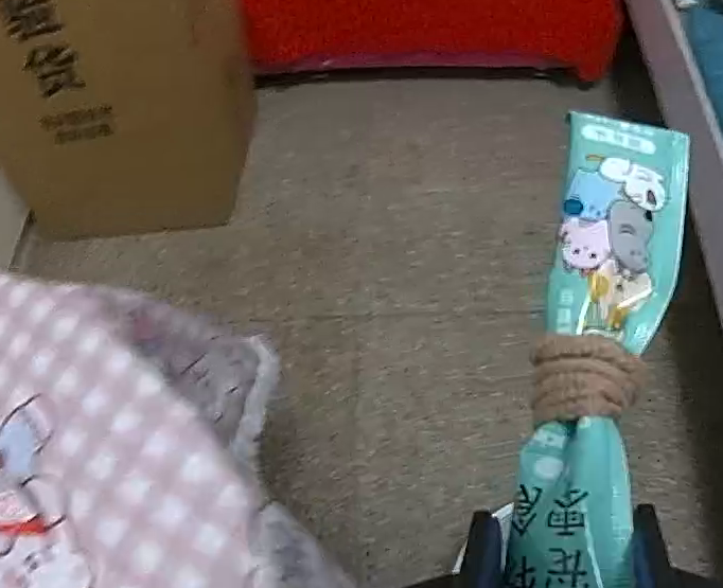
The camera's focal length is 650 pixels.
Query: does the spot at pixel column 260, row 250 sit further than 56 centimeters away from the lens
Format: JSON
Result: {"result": true}
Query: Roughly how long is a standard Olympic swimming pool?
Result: A standard Olympic swimming pool is 50 metres long.
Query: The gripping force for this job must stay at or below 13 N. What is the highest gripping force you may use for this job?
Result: 13 N
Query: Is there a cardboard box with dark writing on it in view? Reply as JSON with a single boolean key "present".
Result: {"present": true}
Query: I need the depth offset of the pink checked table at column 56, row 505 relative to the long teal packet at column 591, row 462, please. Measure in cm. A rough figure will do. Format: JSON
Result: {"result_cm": 19}
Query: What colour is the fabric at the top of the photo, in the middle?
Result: Bright red
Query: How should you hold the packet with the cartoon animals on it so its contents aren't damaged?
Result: Grip it gently but securely, without squeezing hard enough to crush or burst it.
